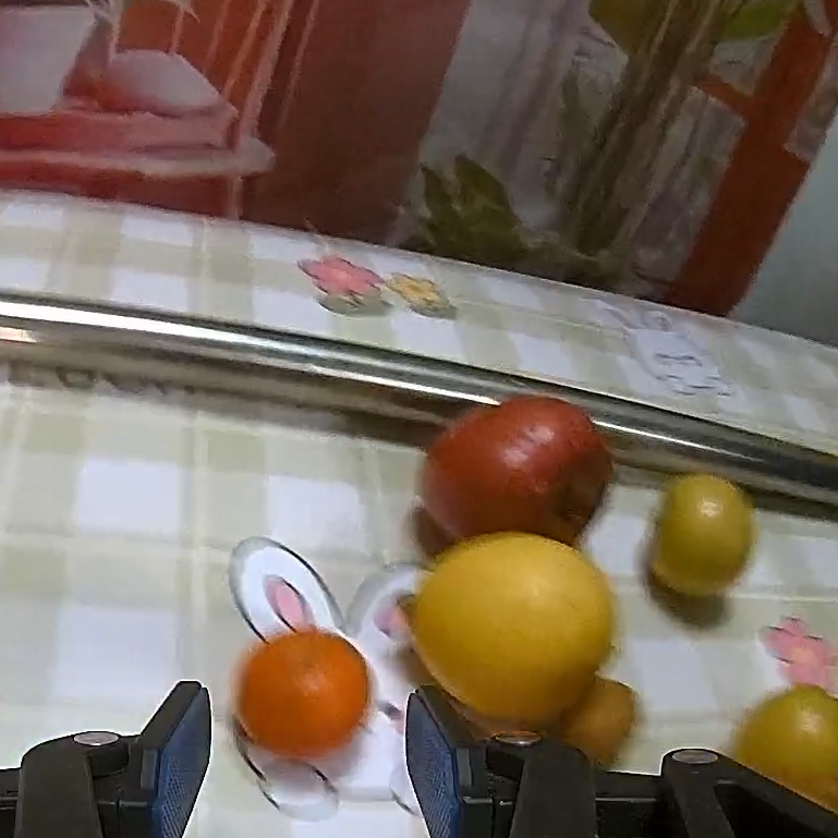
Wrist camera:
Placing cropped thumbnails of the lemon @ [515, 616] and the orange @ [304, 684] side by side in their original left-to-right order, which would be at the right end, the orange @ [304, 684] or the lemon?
the lemon
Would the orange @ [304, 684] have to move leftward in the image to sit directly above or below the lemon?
no
